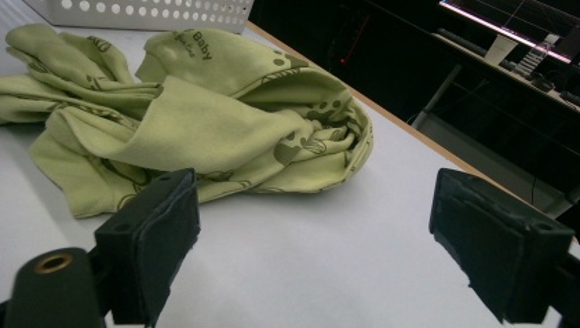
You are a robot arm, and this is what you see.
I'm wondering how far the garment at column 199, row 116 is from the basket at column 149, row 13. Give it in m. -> Somewhere around 0.260 m.
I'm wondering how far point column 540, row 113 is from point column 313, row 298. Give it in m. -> Somewhere around 1.857 m.
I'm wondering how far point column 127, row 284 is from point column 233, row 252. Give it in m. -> Somewhere around 0.110 m.
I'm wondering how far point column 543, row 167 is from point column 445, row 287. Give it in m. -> Somewhere around 1.779 m.
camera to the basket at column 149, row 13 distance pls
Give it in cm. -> Roughly 34.3 cm.
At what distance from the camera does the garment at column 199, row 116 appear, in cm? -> That's 16.1 cm.
